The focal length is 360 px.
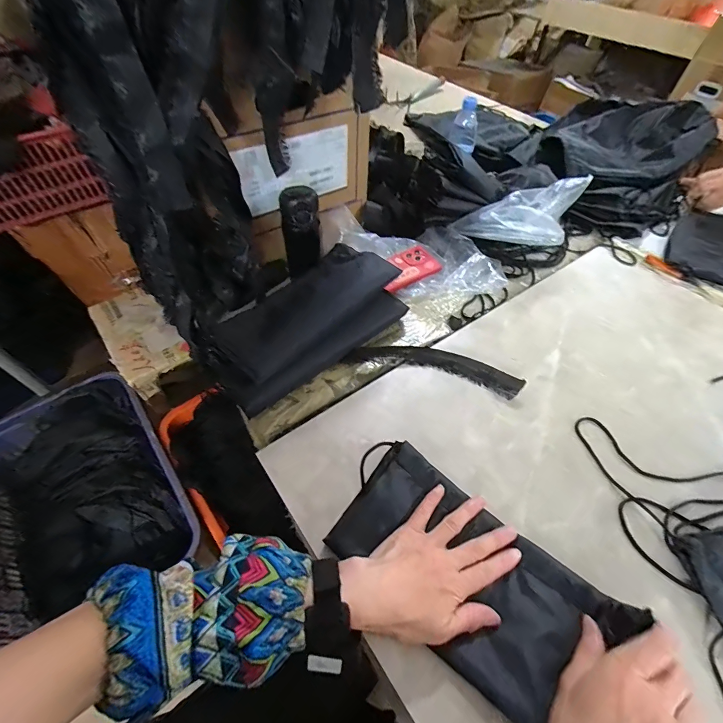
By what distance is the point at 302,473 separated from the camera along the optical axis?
42.4 centimetres

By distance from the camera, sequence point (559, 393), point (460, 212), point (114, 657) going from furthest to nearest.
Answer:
point (460, 212) → point (559, 393) → point (114, 657)

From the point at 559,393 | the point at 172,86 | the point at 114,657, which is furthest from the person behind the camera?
the point at 559,393

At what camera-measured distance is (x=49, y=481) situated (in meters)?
0.910

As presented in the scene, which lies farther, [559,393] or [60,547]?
[60,547]

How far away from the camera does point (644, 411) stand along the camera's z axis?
480 millimetres

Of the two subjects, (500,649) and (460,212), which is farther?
(460,212)

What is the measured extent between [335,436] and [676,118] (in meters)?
1.099

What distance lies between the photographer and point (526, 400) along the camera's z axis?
1.597 ft

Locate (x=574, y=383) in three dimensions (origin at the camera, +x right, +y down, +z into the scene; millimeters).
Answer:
(301, 31, 507)

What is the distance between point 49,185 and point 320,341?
2.431 ft

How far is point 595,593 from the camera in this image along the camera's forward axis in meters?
0.336

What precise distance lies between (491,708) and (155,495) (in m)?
0.942

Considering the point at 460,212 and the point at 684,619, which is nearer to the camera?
the point at 684,619

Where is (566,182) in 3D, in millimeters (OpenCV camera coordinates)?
(356, -311, 624)

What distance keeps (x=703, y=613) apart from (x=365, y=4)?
740mm

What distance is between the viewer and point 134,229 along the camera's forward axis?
481 mm

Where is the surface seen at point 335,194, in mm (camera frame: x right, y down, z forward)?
(-46, -298, 642)

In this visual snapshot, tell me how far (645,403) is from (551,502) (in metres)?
0.216

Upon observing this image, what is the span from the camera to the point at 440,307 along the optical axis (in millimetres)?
619

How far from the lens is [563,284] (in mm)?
623

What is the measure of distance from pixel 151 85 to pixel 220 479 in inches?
28.34

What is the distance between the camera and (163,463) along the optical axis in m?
0.848
